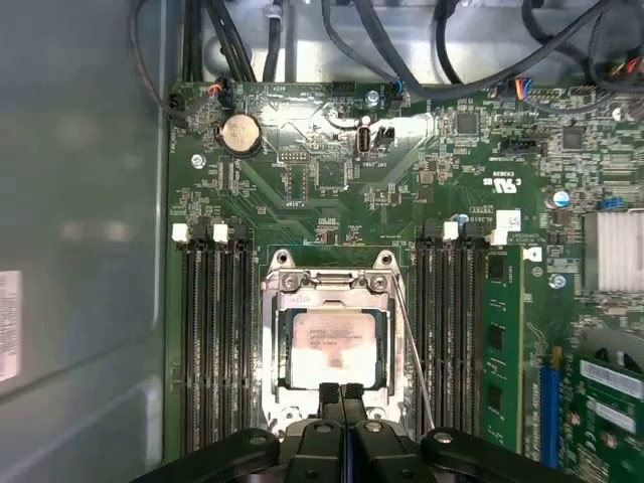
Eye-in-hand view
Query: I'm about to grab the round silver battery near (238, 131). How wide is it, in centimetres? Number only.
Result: 2.3
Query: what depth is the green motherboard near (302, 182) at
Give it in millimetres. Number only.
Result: 216
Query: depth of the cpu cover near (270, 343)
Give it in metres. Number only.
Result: 0.211
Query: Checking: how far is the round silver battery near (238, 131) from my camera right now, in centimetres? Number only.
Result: 21.1
